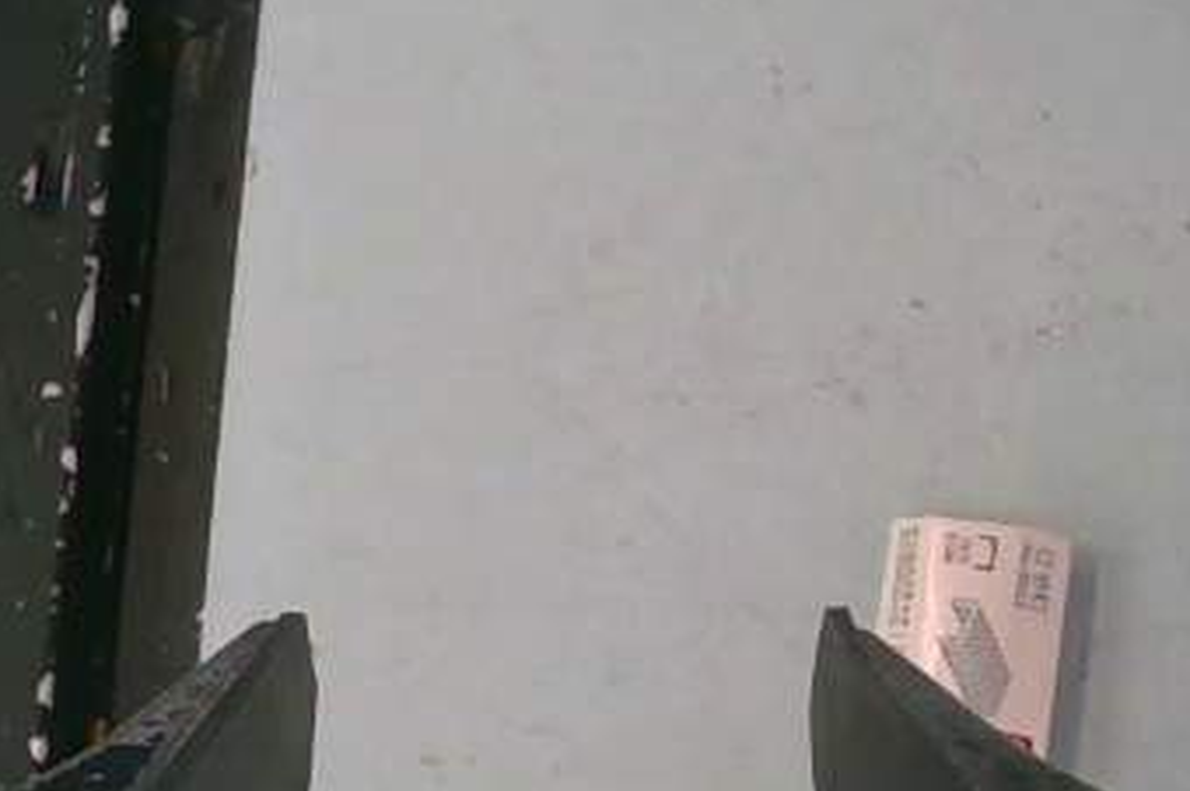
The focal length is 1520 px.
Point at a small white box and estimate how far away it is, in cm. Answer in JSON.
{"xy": [978, 579], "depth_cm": 30.4}
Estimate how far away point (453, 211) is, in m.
0.355
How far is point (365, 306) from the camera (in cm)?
35.3
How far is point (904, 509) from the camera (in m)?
0.327
